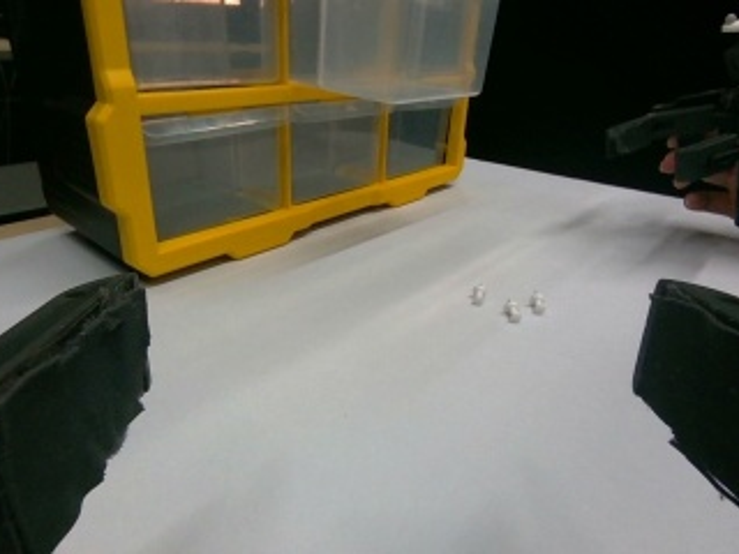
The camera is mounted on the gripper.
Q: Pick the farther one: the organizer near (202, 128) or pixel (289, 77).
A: Pixel (289, 77) is farther.
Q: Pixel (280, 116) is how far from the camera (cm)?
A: Estimated at 36.3 centimeters.
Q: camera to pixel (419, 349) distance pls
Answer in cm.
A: I'd estimate 28.0 centimeters.
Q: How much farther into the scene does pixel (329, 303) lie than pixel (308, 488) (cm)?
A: That's about 13.2 centimeters.
